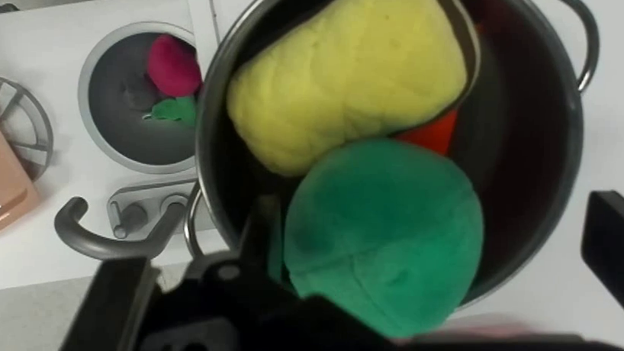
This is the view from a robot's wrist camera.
What's the depth to point (x=332, y=16)?
16.5 cm
What's the depth to point (x=231, y=215)?
19.7 cm
What's the depth to the yellow plush at (x=350, y=71)?
16.7 cm
What's the depth to the green ball at (x=384, y=231)?
14.9 cm
